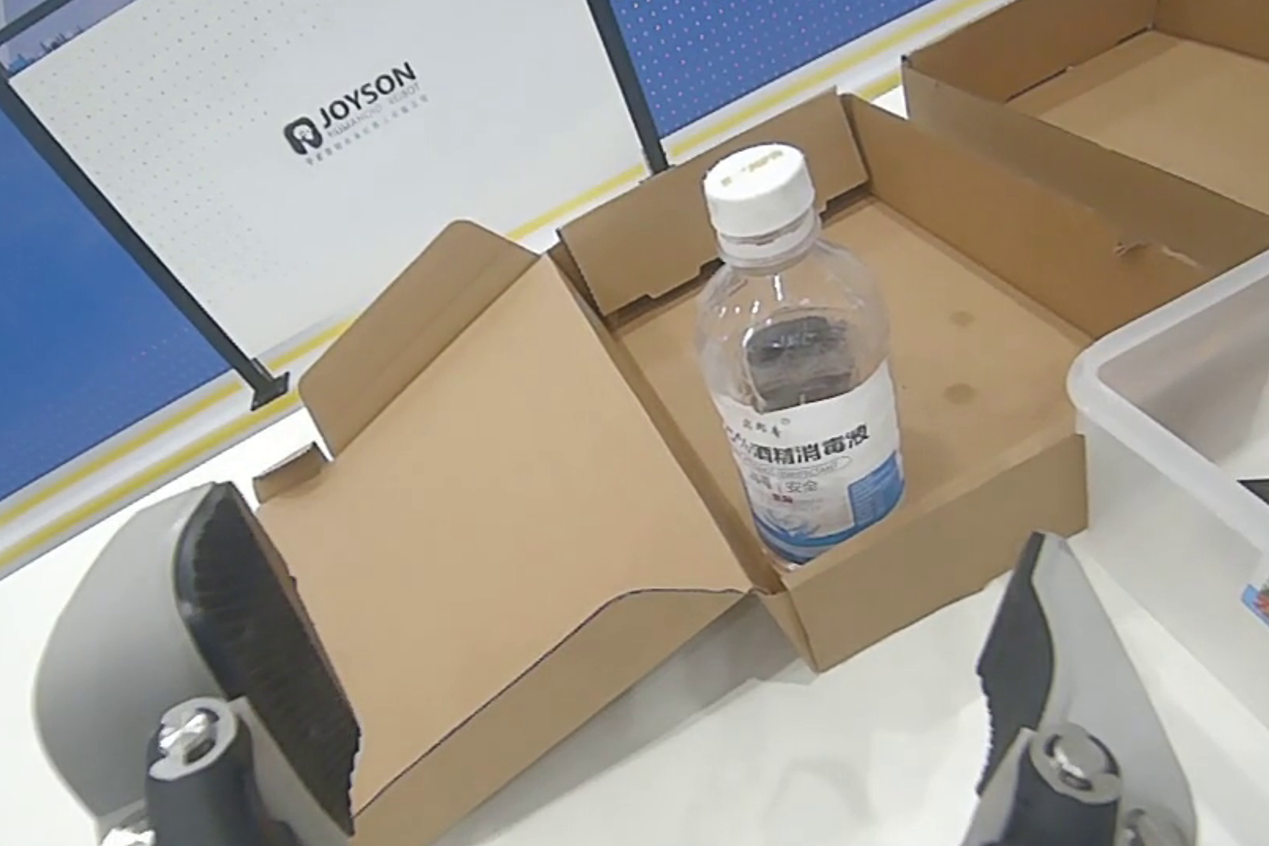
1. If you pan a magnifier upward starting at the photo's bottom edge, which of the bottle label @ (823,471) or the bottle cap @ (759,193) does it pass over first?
the bottle label
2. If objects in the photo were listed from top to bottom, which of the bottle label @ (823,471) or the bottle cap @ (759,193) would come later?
the bottle label
